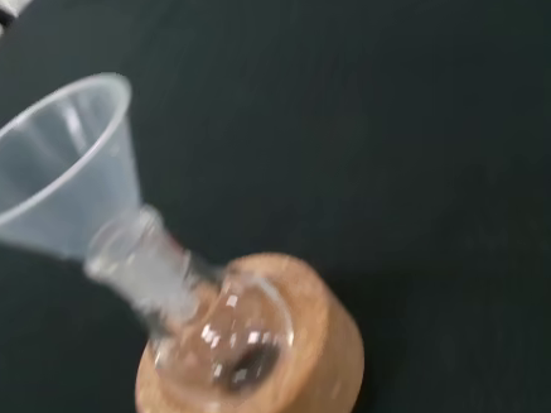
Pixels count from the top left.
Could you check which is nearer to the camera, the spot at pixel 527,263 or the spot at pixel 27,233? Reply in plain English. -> The spot at pixel 27,233 is the nearer one.
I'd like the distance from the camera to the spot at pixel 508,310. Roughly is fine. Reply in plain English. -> 26 cm.
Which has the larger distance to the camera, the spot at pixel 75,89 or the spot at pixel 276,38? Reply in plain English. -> The spot at pixel 276,38 is farther.
